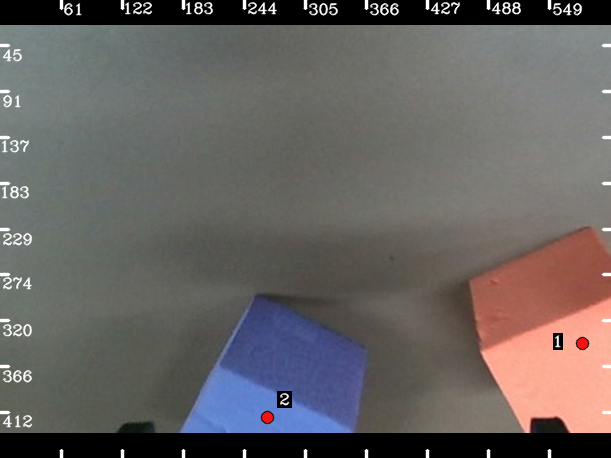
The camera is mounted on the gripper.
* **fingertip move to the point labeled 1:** 8.1 cm to the right, 0.0 cm up, 6.1 cm forward
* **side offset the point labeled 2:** 3.5 cm to the left
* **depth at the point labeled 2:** 24.7 cm
